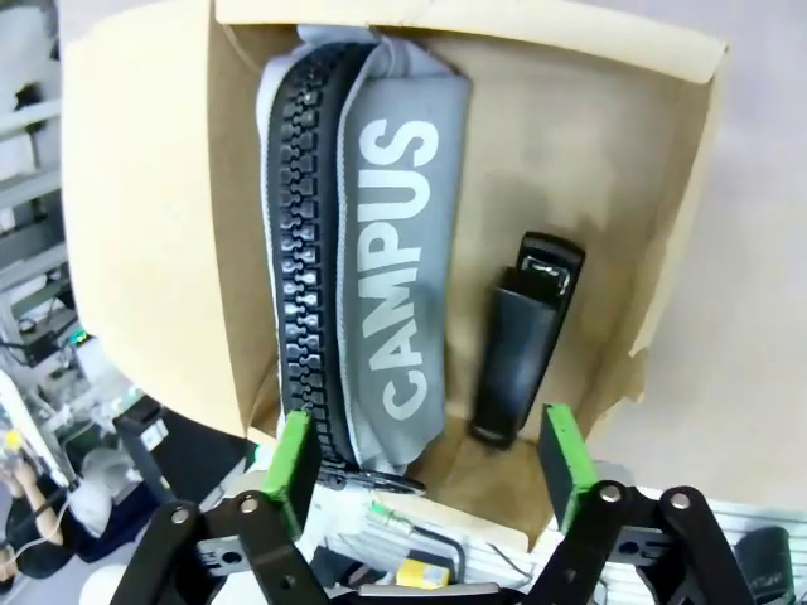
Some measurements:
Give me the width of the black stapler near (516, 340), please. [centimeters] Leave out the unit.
3.4
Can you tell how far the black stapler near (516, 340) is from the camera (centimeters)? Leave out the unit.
21.0
